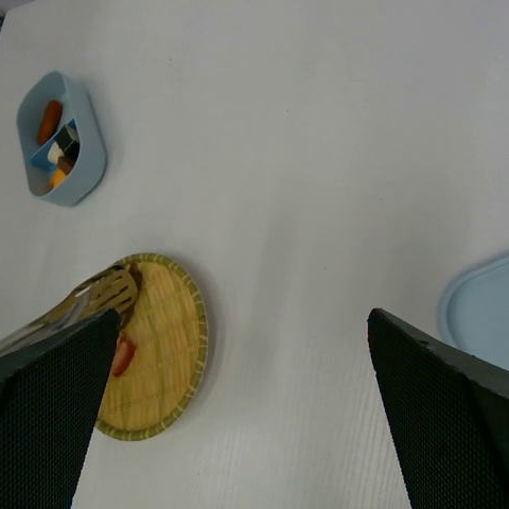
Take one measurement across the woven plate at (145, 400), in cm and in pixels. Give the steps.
Real size ≈ 16.4 cm
Edge pixels: (144, 438), (169, 259)
Apparent size = √((169 - 144)² + (438 - 259)²) = 181 px
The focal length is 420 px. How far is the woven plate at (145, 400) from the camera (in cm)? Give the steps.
Distance from the camera = focal length × real size / apparent size = 420 × 16.4 / 181 = 38.1 cm
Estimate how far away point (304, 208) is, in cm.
36.9
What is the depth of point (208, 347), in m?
0.384
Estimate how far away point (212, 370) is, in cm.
37.6
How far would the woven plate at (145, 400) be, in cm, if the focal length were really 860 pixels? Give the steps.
Distance from the camera = focal length × real size / apparent size = 860 × 16.4 / 181 = 77.9 cm
